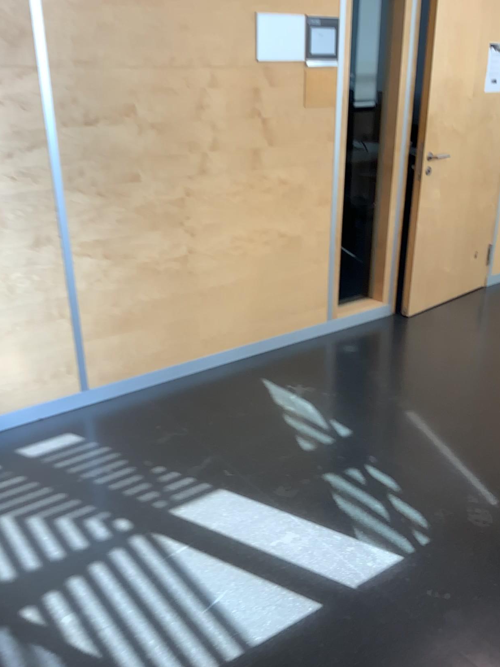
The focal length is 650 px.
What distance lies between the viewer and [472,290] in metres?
4.87

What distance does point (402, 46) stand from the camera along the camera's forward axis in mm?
3800

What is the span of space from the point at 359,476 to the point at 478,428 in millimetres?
710

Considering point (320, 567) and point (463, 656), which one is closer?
point (463, 656)

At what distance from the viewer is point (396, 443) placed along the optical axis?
2908 millimetres

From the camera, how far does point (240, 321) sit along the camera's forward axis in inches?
148

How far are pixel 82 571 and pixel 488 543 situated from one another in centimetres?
140

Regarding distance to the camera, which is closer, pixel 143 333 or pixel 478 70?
pixel 143 333

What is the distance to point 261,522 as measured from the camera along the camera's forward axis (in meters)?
2.41

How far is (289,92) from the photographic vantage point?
3.45 meters

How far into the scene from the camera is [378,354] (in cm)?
381

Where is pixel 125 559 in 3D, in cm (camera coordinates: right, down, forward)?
(-43, 77, 223)

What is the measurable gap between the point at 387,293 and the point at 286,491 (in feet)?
6.96

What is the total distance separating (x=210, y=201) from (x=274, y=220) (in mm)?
449

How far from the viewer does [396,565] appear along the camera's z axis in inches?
85.9

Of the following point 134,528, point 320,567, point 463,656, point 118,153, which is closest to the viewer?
point 463,656

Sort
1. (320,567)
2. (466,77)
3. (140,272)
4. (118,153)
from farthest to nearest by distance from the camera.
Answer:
(466,77) → (140,272) → (118,153) → (320,567)

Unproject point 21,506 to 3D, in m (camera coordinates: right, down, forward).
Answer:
(-0.87, 0.66, 2.50)

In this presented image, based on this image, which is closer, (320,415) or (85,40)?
(85,40)

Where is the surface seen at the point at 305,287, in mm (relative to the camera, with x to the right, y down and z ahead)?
(334, -279, 3973)

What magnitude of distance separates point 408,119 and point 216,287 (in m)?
1.58

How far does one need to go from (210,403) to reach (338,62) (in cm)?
193

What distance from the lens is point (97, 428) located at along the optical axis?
3.06 metres
